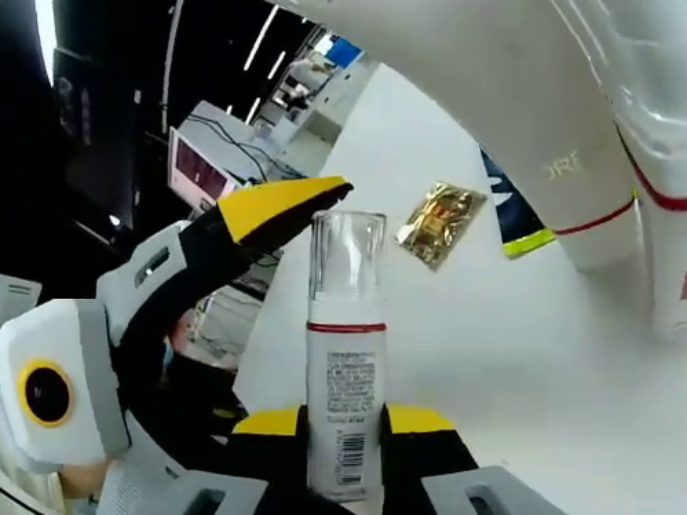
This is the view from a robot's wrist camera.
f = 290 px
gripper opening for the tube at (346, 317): 2.7 cm
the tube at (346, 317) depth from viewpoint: 9.8 cm
